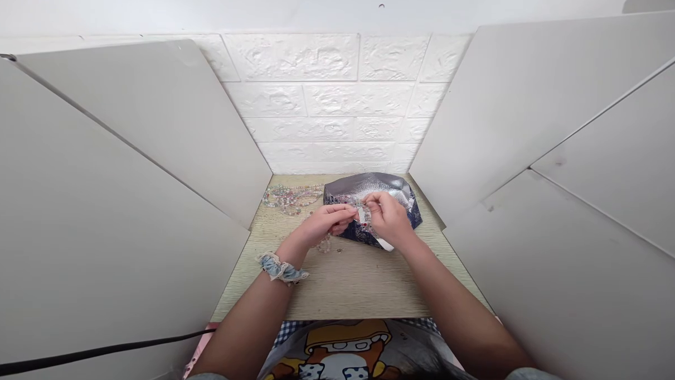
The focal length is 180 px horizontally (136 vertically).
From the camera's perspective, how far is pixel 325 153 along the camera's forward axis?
1.460ft

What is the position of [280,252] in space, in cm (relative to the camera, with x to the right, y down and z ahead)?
(-8.0, 11.7, 25.6)

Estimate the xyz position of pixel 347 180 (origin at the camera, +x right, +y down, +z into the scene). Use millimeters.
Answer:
(23, -31, 421)

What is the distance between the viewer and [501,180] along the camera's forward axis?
0.23m

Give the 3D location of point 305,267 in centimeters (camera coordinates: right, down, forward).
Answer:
(-5.5, 17.9, 31.5)

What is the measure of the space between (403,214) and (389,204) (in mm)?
31

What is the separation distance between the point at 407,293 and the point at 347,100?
45.0 cm

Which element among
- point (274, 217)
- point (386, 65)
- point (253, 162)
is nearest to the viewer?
point (386, 65)

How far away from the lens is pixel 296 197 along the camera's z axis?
44.0 cm

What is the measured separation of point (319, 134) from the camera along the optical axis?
39.6 centimetres

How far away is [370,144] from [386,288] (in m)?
0.38

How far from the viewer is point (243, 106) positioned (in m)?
0.34

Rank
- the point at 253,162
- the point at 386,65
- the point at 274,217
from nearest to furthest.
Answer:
the point at 386,65
the point at 274,217
the point at 253,162

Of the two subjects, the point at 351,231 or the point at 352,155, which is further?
the point at 352,155

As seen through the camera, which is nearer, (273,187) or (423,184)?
(423,184)

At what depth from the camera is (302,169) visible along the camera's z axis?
0.51 m

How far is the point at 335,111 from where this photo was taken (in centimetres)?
34.8

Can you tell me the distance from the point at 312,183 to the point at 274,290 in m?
0.32

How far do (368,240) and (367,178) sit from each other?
0.626 ft

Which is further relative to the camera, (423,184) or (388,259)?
(423,184)

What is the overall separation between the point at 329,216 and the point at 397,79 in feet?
1.06

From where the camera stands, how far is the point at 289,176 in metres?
0.52

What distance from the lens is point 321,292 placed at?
11.27 inches
